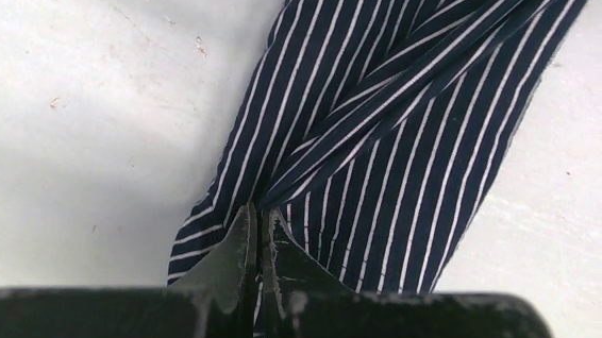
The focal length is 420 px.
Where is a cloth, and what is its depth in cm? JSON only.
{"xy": [421, 24], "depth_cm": 15.1}
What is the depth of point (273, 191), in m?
0.153
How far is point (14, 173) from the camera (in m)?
0.177
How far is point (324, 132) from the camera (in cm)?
15.1
